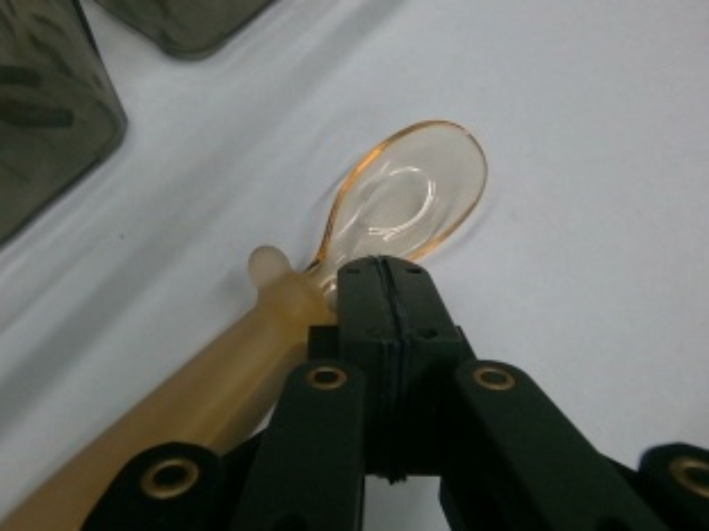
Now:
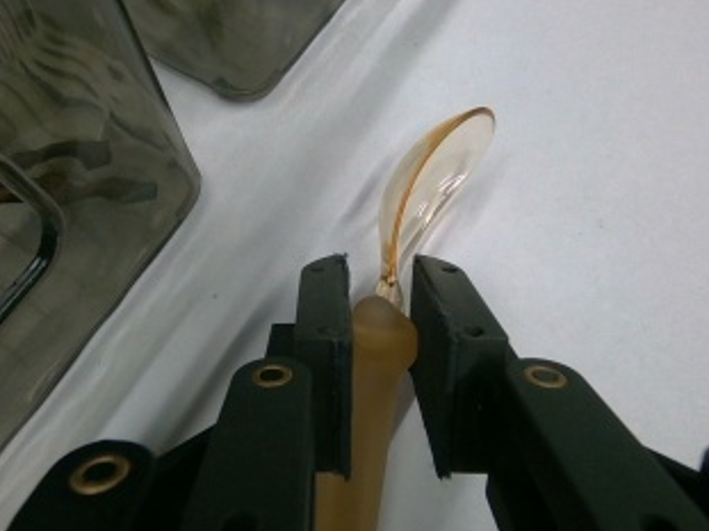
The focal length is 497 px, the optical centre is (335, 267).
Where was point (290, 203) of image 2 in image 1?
[214, 160]
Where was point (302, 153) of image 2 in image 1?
[234, 115]
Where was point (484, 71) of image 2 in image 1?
[424, 65]
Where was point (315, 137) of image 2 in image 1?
[250, 102]
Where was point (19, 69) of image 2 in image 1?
out of view
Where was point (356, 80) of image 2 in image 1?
[300, 55]
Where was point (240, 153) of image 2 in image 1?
[173, 107]
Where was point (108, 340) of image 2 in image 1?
[5, 266]
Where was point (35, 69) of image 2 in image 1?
out of view
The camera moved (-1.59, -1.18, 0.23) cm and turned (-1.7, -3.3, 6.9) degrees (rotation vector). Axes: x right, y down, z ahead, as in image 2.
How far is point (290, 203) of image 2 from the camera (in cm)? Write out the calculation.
Match in image 1: (214, 160)
Lens distortion: small
Without the rotation = (214, 160) rotated by (1.7, 3.3, -6.9) degrees = (230, 160)
Parallax in x = 230 - 290 = -60 px
Pixels from centre = 230 - 335 = -105 px
Depth = (focal length * move right - pixels from centre * move ahead) / parallax = (497 * (-1.59) - (-105) * 0.23) / (-60) = (-790.23 - (-24.15)) / (-60) = -766.08 / (-60) = 12.8 cm
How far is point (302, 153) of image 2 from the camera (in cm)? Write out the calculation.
Match in image 1: (234, 115)
Lens distortion: small
Without the rotation = (234, 115) rotated by (1.7, 3.3, -6.9) degrees = (244, 112)
Parallax in x = 244 - 302 = -58 px
Pixels from centre = 244 - 335 = -91 px
Depth = (focal length * move right - pixels from centre * move ahead) / parallax = (497 * (-1.59) - (-91) * 0.23) / (-58) = (-790.23 - (-20.93)) / (-58) = -769.3 / (-58) = 13.3 cm
